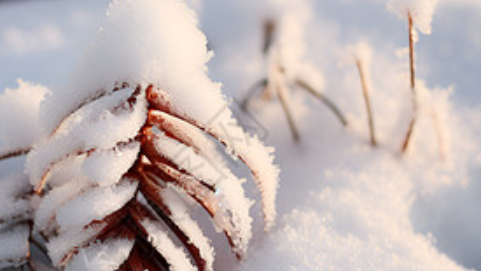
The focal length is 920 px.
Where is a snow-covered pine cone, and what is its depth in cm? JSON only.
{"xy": [128, 173], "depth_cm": 19.3}
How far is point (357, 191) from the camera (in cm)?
22.5
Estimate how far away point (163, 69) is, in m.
0.182
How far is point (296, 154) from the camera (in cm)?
23.6
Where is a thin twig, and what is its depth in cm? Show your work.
Position in the image: (413, 86)
Edge pixels: (404, 152), (410, 13)
Size in the image = sqrt((410 - 404)**2 + (152 - 13)**2) = 139 px
True size ~ 3.5 cm
Depth = focal length * true size / size in the image = 920 * 3.5 / 139 = 23.2 cm
